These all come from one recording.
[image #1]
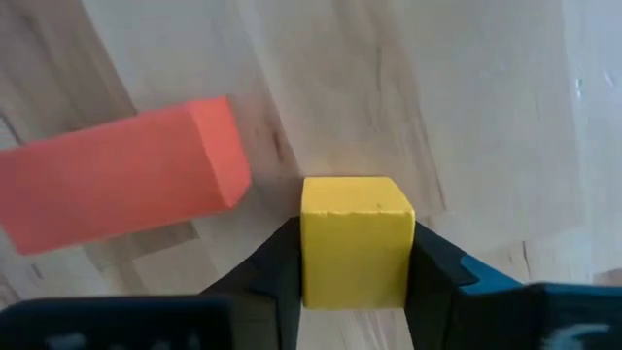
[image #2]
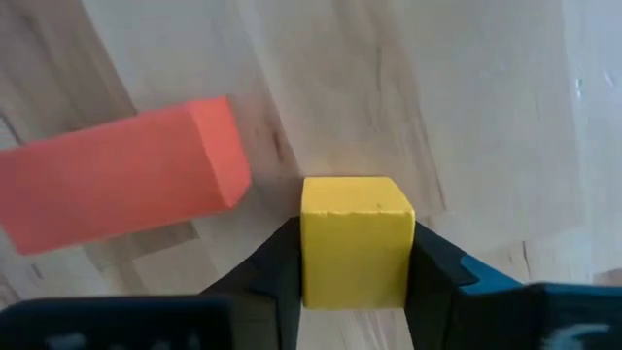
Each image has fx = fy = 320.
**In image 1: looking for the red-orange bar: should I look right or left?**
left

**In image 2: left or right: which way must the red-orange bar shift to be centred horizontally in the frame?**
right

